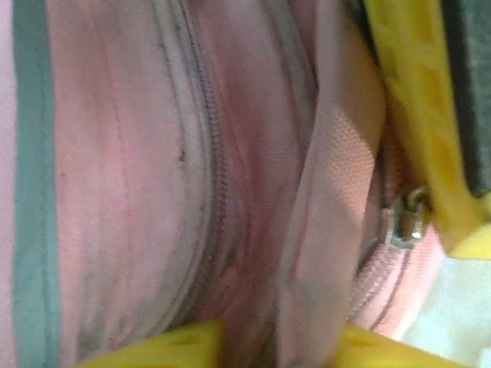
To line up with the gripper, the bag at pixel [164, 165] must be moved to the right in this image.
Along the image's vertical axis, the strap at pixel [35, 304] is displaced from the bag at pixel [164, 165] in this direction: down.
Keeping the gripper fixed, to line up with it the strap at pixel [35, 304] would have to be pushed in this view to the right.
